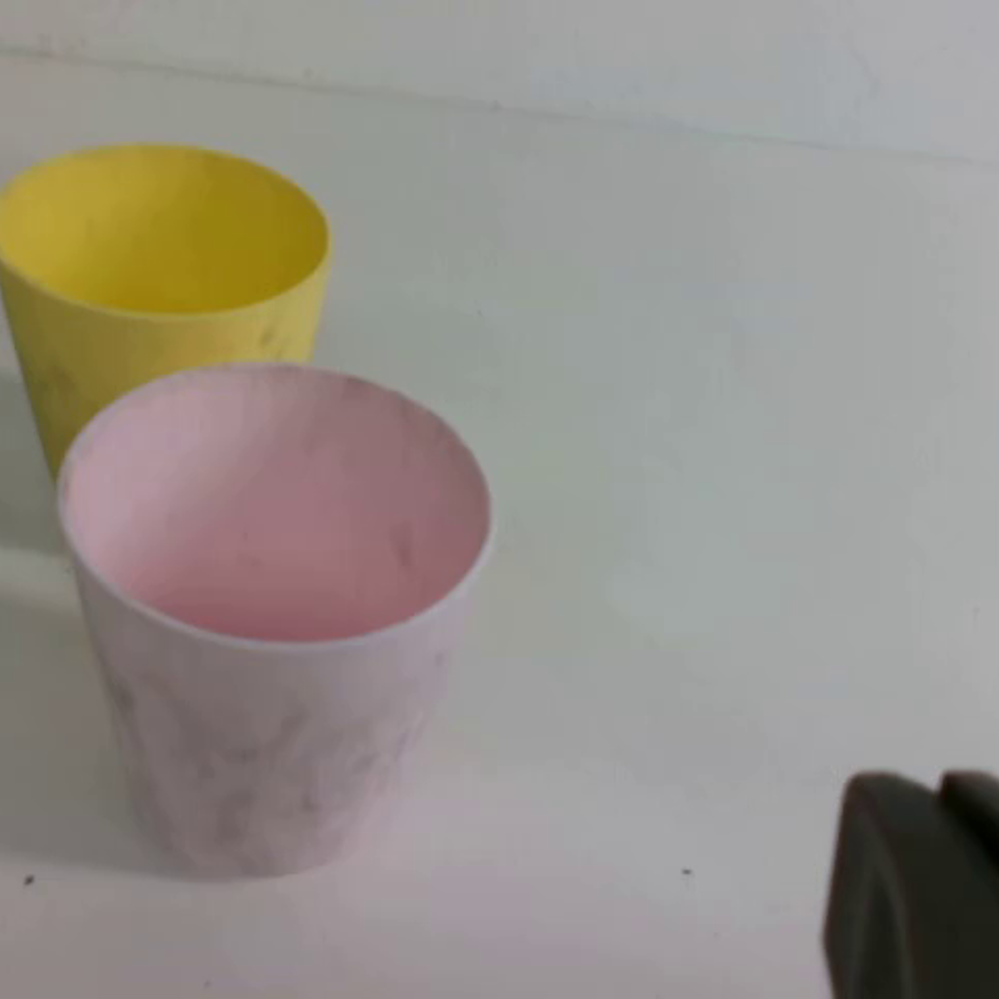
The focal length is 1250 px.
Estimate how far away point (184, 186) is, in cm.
30.6
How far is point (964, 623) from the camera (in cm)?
33.5
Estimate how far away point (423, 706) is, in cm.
22.4
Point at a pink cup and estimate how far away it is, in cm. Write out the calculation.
Location: (275, 525)
Edge pixels: (239, 365), (356, 831)
Apparent size = √((356 - 239)² + (831 - 365)²) = 480 px
Physical size ≈ 9.3 cm
Depth = focal length · physical size / apparent size = 1250 · 9.3 / 480 = 24.2 cm
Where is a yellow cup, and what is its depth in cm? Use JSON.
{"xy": [150, 261], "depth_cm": 31.4}
